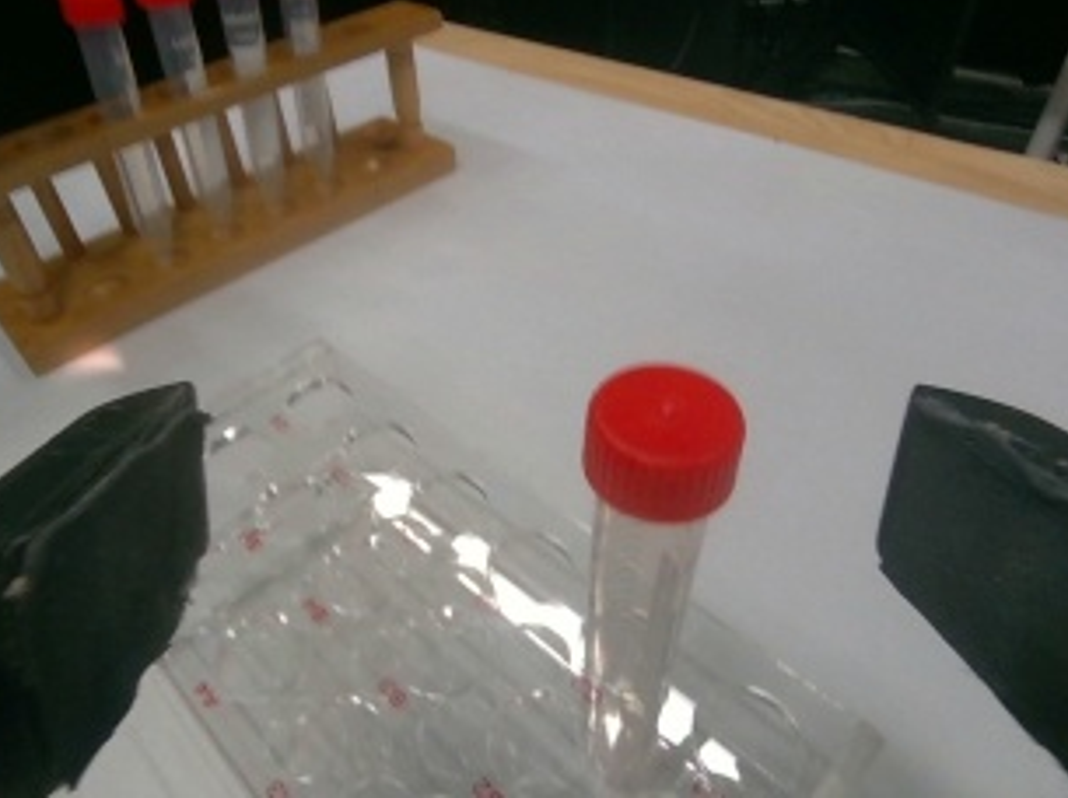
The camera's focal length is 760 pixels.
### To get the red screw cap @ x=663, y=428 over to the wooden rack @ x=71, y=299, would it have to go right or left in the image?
left

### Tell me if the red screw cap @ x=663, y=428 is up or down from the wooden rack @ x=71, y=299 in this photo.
down

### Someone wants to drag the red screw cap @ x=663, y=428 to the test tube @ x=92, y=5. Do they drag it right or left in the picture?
left

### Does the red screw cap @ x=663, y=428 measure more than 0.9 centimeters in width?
yes

